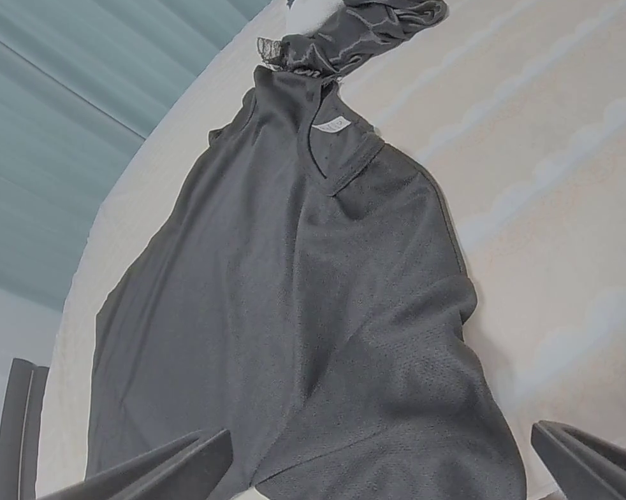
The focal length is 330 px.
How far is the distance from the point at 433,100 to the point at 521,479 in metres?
0.254

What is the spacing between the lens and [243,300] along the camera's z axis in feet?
0.923

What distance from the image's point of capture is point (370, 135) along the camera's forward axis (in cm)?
22.3

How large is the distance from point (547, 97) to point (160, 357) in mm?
427

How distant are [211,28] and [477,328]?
5.708ft

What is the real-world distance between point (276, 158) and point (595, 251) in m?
0.301

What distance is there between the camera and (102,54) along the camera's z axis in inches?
52.55

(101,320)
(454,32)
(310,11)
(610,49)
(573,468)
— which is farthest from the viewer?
(101,320)

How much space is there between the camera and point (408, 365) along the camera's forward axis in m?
0.149

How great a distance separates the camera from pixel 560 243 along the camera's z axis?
130 millimetres

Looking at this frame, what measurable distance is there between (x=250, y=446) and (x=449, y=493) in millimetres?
142

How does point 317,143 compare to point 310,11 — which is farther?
point 310,11

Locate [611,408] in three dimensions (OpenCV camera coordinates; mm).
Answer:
(120, 66, 92)

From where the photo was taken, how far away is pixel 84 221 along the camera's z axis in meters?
1.901

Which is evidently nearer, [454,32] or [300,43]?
[454,32]

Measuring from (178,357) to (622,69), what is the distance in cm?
43.9

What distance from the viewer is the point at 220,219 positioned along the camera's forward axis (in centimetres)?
37.7

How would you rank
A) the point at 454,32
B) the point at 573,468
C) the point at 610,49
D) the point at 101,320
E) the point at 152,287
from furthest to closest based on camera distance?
the point at 101,320, the point at 152,287, the point at 454,32, the point at 610,49, the point at 573,468

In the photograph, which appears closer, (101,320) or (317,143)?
(317,143)

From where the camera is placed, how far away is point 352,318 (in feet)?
0.621

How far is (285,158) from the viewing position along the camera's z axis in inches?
13.27

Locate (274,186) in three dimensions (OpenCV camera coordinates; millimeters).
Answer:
(-39, -62, 328)

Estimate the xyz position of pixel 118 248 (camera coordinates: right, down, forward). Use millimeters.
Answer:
(-473, -7, 763)
